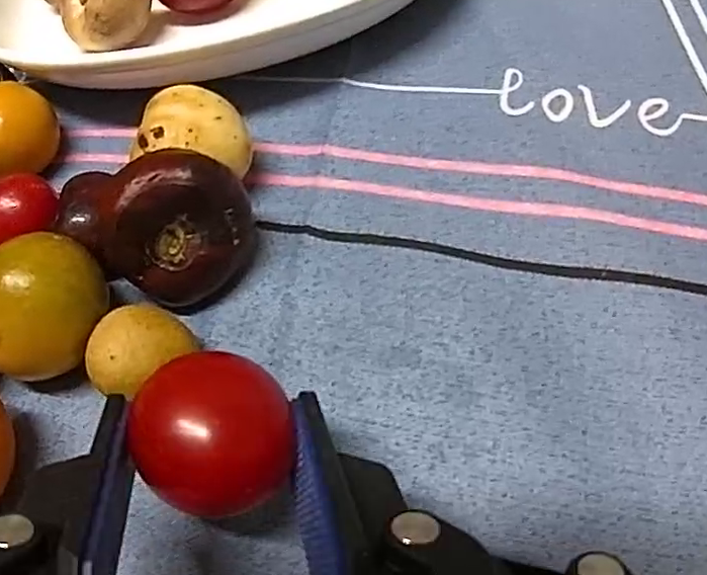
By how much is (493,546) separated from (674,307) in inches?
3.05

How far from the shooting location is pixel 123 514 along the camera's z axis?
3.77 inches

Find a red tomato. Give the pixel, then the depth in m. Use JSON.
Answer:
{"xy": [209, 431], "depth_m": 0.100}

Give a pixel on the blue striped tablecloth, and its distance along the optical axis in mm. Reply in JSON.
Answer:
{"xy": [577, 303], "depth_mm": 155}

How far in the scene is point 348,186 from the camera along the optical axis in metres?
0.188

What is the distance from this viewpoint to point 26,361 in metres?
0.139

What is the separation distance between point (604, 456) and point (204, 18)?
23.1 cm

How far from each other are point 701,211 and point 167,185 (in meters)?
0.153

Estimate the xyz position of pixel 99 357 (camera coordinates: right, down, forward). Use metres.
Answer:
(-0.060, 0.017, 0.138)

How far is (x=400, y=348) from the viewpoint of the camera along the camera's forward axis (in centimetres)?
15.4

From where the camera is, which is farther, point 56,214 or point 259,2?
point 259,2

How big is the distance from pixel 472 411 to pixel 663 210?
0.086 m

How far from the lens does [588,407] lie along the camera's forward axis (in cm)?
13.9

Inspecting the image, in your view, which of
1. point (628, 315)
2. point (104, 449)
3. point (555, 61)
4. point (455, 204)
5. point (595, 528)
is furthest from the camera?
point (555, 61)

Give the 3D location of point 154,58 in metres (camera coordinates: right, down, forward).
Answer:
(-0.063, -0.075, 0.184)

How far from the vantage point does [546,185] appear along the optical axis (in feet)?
0.584

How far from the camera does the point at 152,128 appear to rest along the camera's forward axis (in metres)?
0.169

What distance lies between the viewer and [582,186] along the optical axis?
17.6cm

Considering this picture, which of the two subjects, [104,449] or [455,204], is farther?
[455,204]
